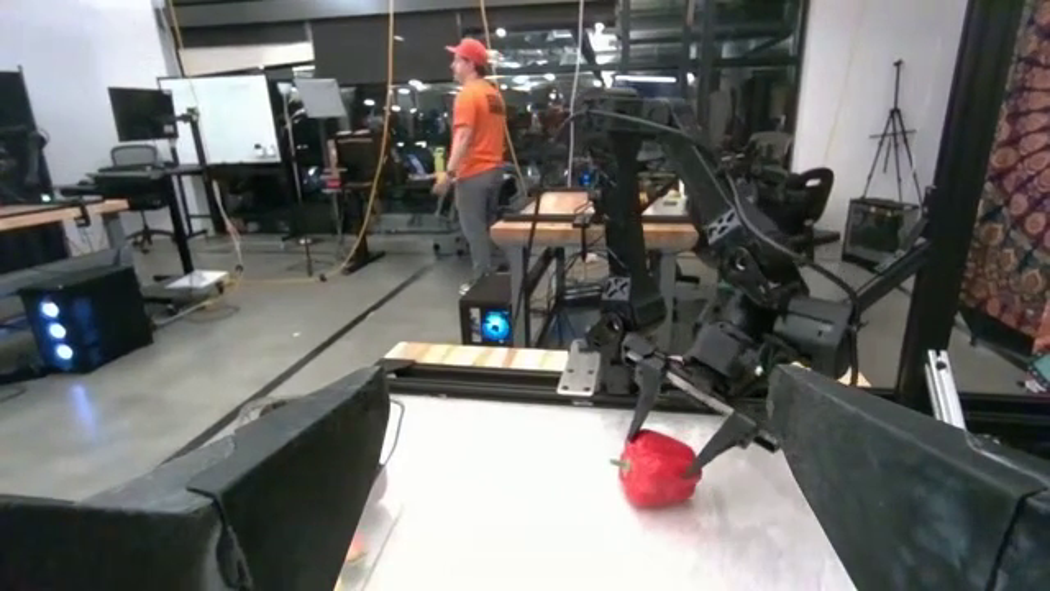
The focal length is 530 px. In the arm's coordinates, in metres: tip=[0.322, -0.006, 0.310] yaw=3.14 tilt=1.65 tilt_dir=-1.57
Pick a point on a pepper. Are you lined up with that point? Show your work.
Pepper: pixel (660, 468)
Where the gripper would land if lowered vertically: below the image
Error right in the image: about 0.113 m
Error up in the image: about 0.353 m
Image right, in the arm's axes = (cos(yaw), sin(yaw)) = (cos(3.14), sin(3.14)) = (-1.000, 0.002)
Image up, in the arm's axes = (-sin(yaw), cos(yaw)) = (-0.002, -1.000)
Move = error right * image right + error up * image up = 0.113 * (-1.000, 0.002) + 0.353 * (-0.002, -1.000) = (-0.114, -0.353) m
Goal = tip + move = (0.322, -0.006) + (-0.114, -0.353) = (0.208, -0.359) m
Distance to move = sqrt((-0.114)^2 + (-0.353)^2) = 0.371 m
Lined up (within 0.02 m)? 0.371 >= 0.02, so no
